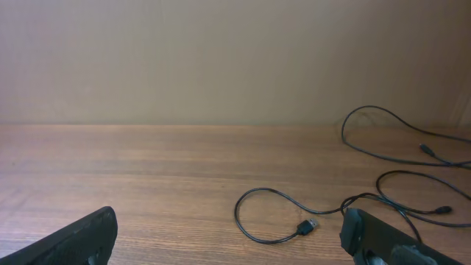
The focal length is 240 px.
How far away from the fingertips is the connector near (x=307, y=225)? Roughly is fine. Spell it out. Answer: twenty-six centimetres
